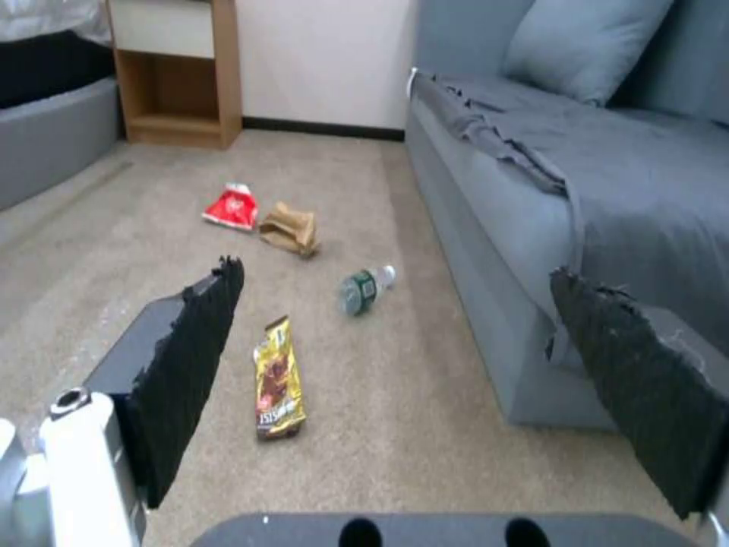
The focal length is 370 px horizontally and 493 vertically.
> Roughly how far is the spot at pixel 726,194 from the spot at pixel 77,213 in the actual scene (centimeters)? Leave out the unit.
140.8
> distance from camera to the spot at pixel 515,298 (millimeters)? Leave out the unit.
585
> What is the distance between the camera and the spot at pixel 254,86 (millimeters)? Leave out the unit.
1783
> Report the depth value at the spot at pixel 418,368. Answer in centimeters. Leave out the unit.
70.6
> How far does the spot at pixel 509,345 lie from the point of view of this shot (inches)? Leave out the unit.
24.0
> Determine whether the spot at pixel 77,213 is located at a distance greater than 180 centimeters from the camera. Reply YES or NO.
NO.
